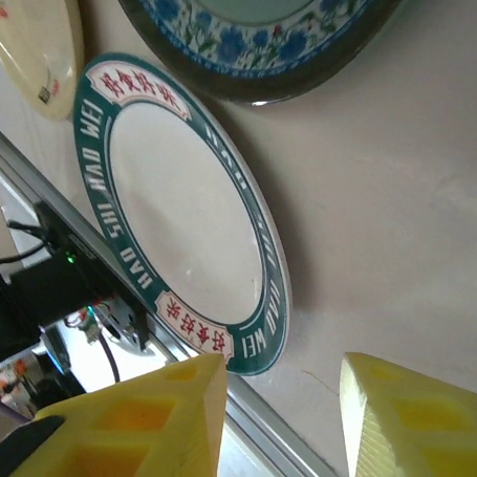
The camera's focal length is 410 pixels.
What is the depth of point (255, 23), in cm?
13.4
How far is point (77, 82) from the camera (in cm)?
22.9
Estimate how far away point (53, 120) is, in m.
0.265
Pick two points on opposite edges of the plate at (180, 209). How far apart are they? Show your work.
Physical size ≈ 16.9 cm
Edge pixels: (95, 60), (270, 366)
Apparent size = √((270 − 95)² + (366 − 60)²) = 353 px
